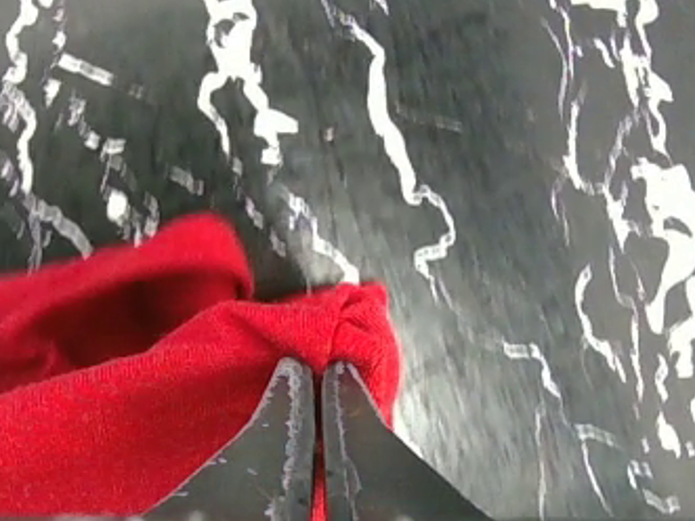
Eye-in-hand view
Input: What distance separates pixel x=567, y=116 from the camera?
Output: 11.3 in
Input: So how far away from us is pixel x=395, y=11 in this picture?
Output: 10.9 in
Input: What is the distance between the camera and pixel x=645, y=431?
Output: 11.6 in
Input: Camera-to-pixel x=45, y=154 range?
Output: 10.2 in
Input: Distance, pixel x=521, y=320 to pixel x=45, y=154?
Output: 6.6 in
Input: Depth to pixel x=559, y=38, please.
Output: 11.2 in
